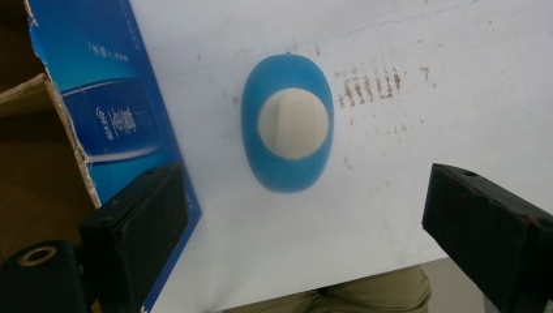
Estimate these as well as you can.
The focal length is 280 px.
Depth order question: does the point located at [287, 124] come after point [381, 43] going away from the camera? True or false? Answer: False
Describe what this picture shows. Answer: A blue, rounded object with a pale knob-like top sits on a scuffed white surface between two dark gripper jaws, with a cardboard box printed in blue at the left and part of a person's khaki clothing at the bottom.
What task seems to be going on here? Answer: The open gripper seems to be lining up to grasp the item between its jaws.
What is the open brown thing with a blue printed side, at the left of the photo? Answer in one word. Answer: Box
